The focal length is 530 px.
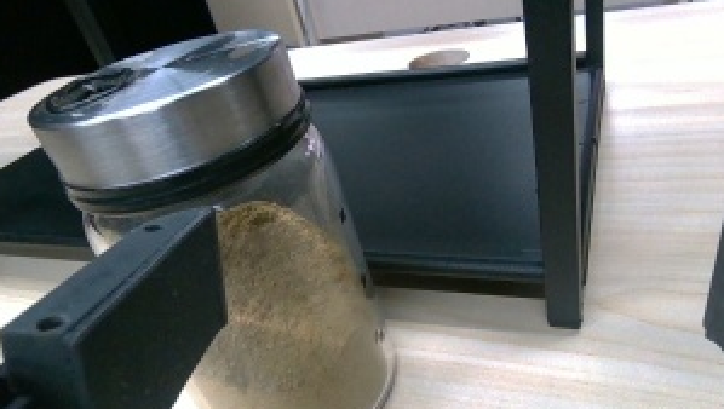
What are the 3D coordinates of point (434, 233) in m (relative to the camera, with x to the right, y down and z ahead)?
(0.022, 0.008, 0.153)

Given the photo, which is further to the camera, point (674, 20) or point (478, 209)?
point (674, 20)

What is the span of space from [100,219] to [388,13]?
1390 millimetres

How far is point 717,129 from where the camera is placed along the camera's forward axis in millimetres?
185

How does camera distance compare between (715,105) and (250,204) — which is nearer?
(250,204)

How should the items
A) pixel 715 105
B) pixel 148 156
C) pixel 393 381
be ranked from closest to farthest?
1. pixel 148 156
2. pixel 393 381
3. pixel 715 105

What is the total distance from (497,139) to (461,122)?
0.024 metres

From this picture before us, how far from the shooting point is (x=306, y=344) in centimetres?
10.2

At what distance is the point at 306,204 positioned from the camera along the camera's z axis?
0.309 ft

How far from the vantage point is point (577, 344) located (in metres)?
0.122

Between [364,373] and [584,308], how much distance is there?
0.059m

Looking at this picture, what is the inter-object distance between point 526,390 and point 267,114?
82 millimetres

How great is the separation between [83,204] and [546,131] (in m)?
0.081

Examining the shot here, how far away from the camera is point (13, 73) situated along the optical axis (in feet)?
4.184

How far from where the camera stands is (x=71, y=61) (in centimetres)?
141.7

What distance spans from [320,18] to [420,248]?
1416mm

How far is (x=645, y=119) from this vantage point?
0.205 metres

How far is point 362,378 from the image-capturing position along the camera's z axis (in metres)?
0.114

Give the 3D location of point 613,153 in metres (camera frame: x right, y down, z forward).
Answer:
(0.095, -0.019, 0.189)

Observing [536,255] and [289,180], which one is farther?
[536,255]

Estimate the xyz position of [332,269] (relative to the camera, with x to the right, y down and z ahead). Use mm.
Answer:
(-5, 12, 102)

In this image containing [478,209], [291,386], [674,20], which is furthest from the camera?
[674,20]

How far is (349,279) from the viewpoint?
108 mm
